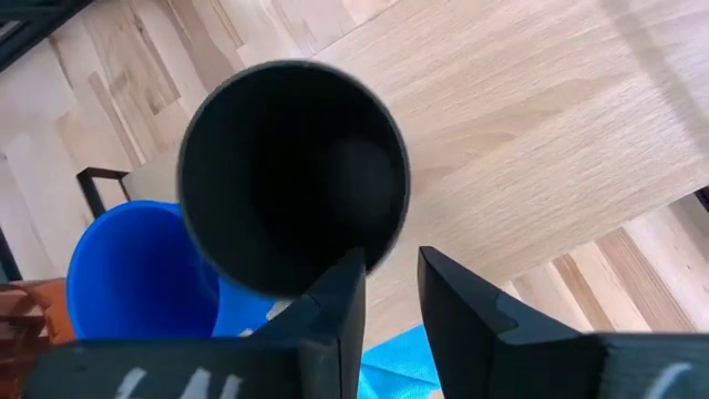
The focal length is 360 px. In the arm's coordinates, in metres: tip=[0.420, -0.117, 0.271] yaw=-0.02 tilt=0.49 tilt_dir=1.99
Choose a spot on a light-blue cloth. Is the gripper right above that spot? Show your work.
Light-blue cloth: pixel (397, 371)
Going straight down, the gripper lands at: (421, 243)
Offset right in the image ≈ -0.031 m
Offset up in the image ≈ -0.131 m
Image right, in the arm's axes = (cos(yaw), sin(yaw)) = (cos(-0.02), sin(-0.02)) = (1.000, -0.020)
Image up, in the arm's axes = (-sin(yaw), cos(yaw)) = (0.020, 1.000)
Move = offset right · image right + offset up · image up = -0.031 · (1.000, -0.020) + (-0.131) · (0.020, 1.000) = (-0.034, -0.130) m
Goal = tip + move = (0.420, -0.117) + (-0.034, -0.130) = (0.386, -0.247) m
Length of the move = √((-0.034)² + (-0.130)²) = 0.134 m
Lined up (within 0.02 m)? 0.134 ≥ 0.02, so no
